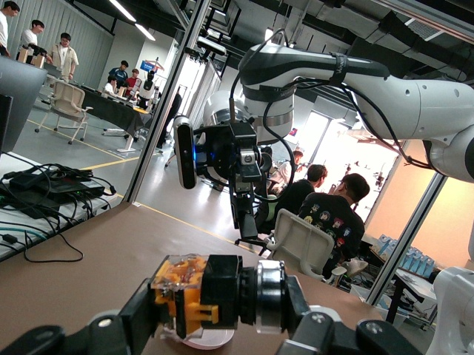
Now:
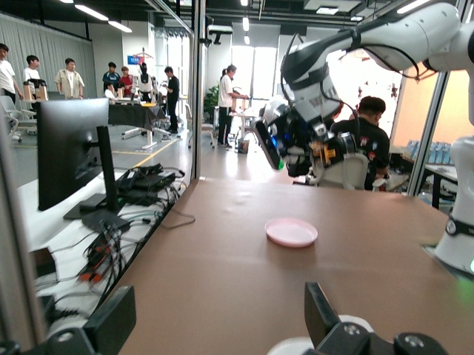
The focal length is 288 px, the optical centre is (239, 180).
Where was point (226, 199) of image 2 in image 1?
[147, 240]
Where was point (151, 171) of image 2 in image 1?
[75, 175]
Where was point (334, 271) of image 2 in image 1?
out of view
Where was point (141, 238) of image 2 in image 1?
out of view
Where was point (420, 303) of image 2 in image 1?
out of view
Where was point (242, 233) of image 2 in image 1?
hidden
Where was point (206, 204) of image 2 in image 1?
[116, 240]
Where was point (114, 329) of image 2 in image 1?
on the gripper
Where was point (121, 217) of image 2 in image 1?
out of view
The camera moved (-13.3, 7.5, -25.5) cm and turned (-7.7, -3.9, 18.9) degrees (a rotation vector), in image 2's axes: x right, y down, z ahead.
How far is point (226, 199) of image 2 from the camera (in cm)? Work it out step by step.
Same point in image 1: (147, 240)
Lens distortion: small
Corrected for the turn = (147, 240) rotated by (7.7, 3.9, -18.9) degrees = (187, 223)
Shift in x = 187 - 226 = -39 px
Pixels from centre = 187 - 239 = -52 px
Depth = (focal length · move right - pixels from centre · move ahead) / shift = (288 · (-13.3) - (-52) · (-25.5)) / (-39) = (-3830.4 - 1326) / (-39) = -5156.4 / (-39) = 132.2 cm
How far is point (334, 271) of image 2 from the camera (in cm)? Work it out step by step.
Same point in image 1: out of view, so can't triangulate
Estimated depth ≈ 82.6 cm
